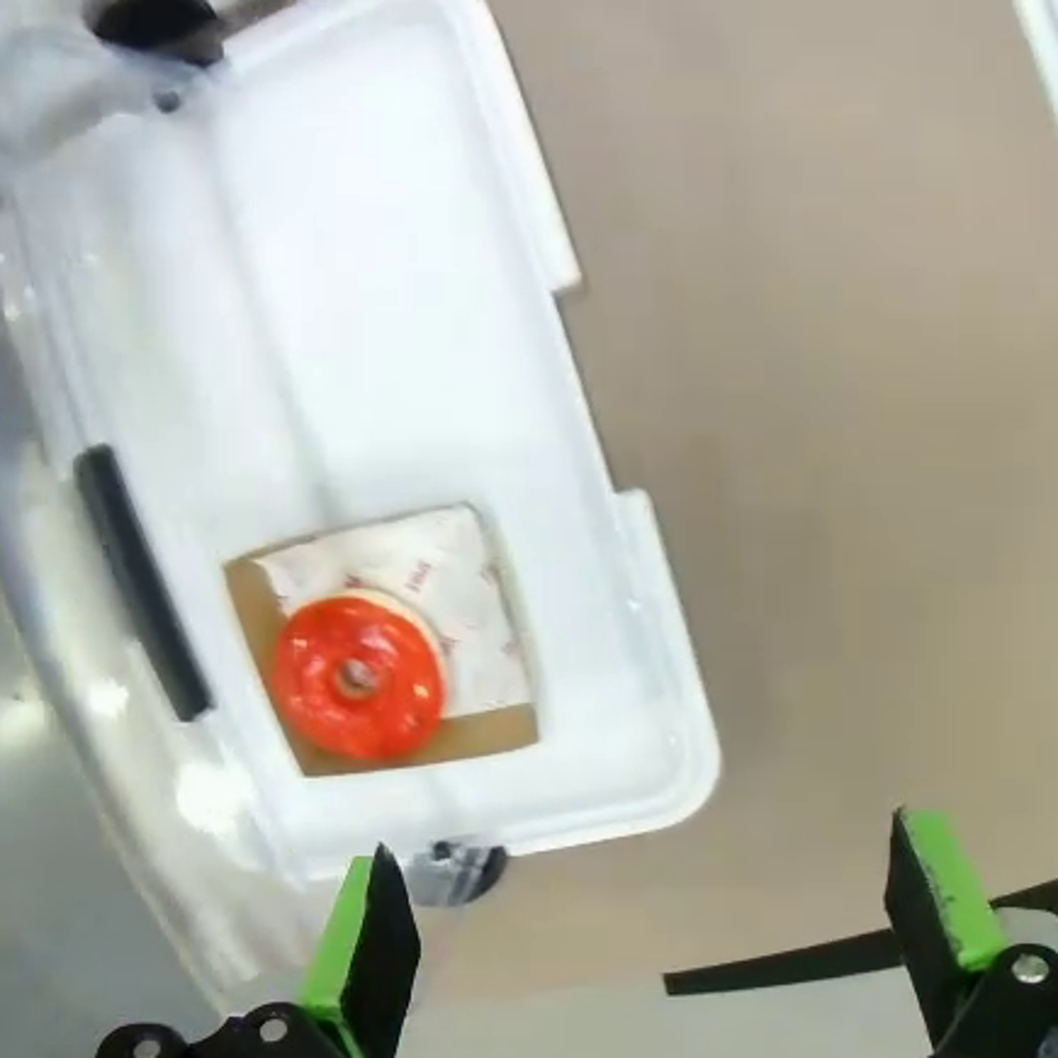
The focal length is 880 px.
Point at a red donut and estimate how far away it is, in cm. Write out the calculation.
Position in the image: (356, 670)
Edges: (276, 659), (444, 691)
Size in pixels = sqrt((444 - 276)^2 + (691 - 659)^2) = 171 px
Physical size: about 8.6 cm
Depth = focal length * physical size / size in pixels = 880 * 8.6 / 171 = 44.3 cm
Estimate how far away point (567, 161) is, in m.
0.38
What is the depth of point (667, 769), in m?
0.46
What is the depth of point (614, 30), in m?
0.36
